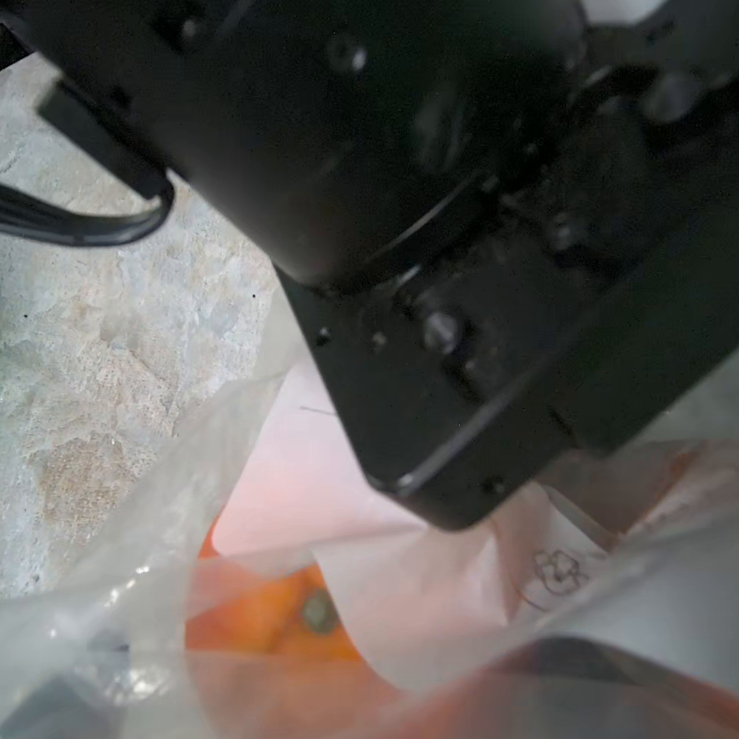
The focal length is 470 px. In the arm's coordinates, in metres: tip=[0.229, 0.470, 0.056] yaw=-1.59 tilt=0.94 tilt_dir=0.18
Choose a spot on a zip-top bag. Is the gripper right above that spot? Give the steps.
Zip-top bag: pixel (74, 665)
Going straight down, the gripper lands at: (368, 645)
Gap right in the image ≈ -0.039 m
Gap up in the image ≈ -0.002 m
Image right, in the arm's axes = (cos(yaw), sin(yaw)) = (cos(-1.59), sin(-1.59)) = (-0.019, -1.000)
Image up, in the arm's axes = (-sin(yaw), cos(yaw)) = (1.000, -0.019)
Move = gap right × image right + gap up × image up = -0.039 × (-0.019, -1.000) + (-0.002) × (1.000, -0.019) = (-0.001, 0.039) m
Target = tip + move = (0.229, 0.470) + (-0.001, 0.039) = (0.228, 0.509) m
Distance to move = √((-0.001)² + 0.039²) = 0.039 m
Lined up (within 0.02 m)? 0.039 ≥ 0.02, so no
